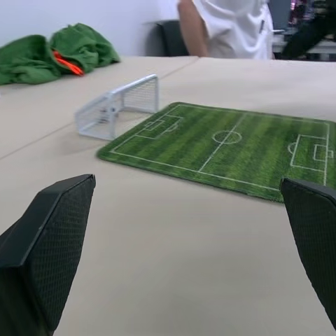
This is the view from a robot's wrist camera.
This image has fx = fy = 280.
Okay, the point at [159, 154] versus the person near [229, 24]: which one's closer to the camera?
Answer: the point at [159, 154]
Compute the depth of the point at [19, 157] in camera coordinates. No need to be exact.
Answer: 31 centimetres
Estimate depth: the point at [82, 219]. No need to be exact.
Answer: 9 centimetres
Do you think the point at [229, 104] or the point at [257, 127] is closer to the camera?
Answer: the point at [257, 127]
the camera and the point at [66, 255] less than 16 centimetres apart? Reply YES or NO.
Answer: YES
